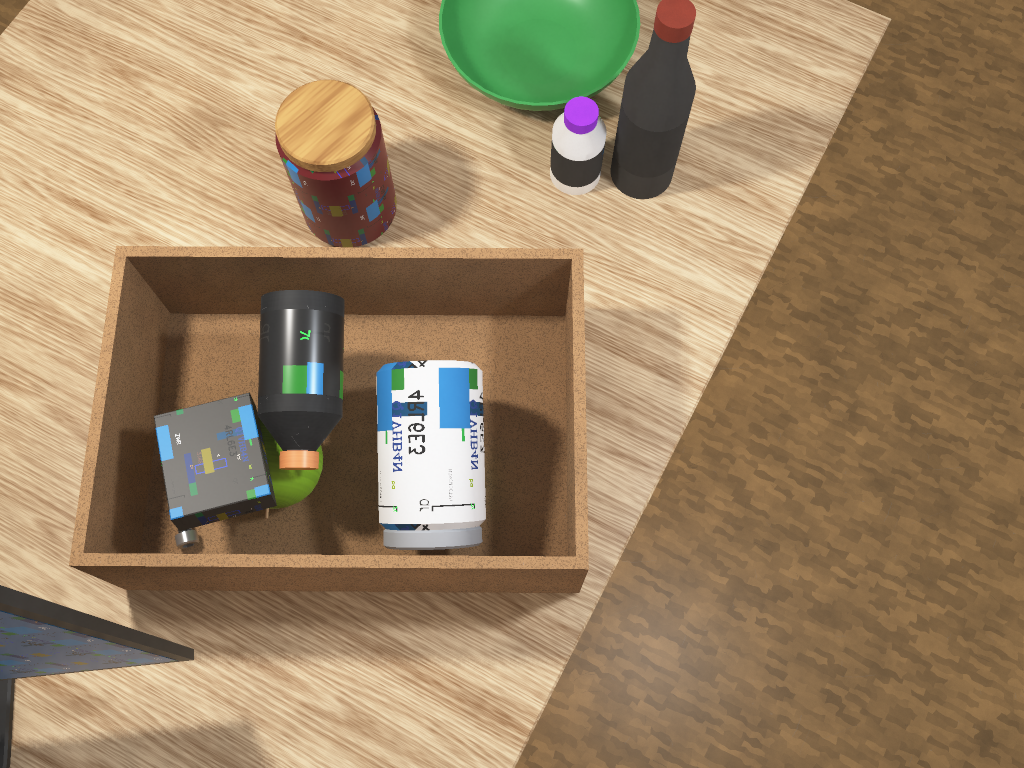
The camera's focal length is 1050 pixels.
The distance from the camera to the bottle located at 655,106 is 0.865 metres.
The distance from the camera to the jar located at 431,454 is 0.796 metres.
The distance from the camera to the point at 91,705 is 0.848 metres.
The distance from the camera to the point at 771,574 is 1.593 metres.
The distance from the camera to the point at 600,463 is 0.915 metres.
The distance from the camera to the point at 356,655 is 0.861 metres.
